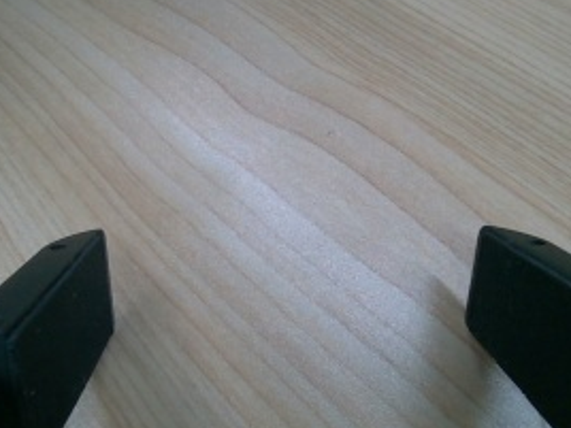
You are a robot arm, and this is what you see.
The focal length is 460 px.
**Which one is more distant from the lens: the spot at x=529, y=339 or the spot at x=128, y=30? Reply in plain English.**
Probably the spot at x=128, y=30.

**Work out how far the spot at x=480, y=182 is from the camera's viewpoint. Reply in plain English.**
Somewhere near 12.4 cm.

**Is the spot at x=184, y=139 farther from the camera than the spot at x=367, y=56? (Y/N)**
N

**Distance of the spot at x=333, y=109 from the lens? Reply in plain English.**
I'd say 13.3 cm.

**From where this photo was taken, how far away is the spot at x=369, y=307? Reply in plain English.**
10.5 cm from the camera.

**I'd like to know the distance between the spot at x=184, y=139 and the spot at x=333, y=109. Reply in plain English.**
4.3 cm

